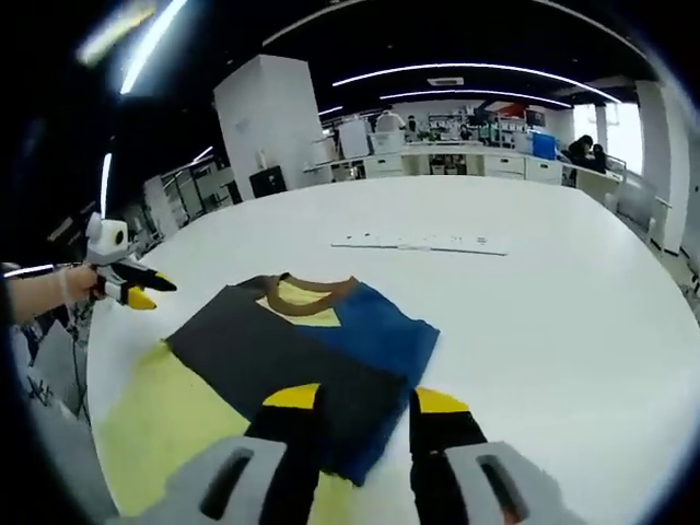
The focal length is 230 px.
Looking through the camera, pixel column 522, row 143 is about 1.754 metres away.
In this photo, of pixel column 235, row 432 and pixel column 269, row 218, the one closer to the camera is pixel column 235, row 432.
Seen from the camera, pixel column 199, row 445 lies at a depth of 0.126 metres.
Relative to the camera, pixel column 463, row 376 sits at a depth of 0.160 metres.
